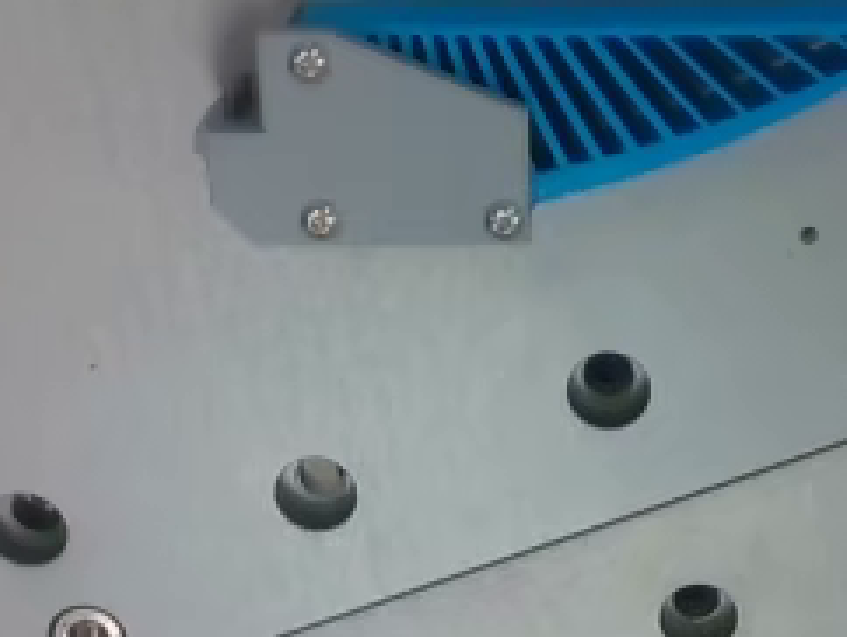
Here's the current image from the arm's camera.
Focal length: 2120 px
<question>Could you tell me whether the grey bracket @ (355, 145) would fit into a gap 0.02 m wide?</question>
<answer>no</answer>
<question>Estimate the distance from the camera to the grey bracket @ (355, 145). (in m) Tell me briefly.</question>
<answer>Around 0.402 m.</answer>
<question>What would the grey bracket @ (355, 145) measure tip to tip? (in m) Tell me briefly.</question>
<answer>My estimate is 0.061 m.</answer>
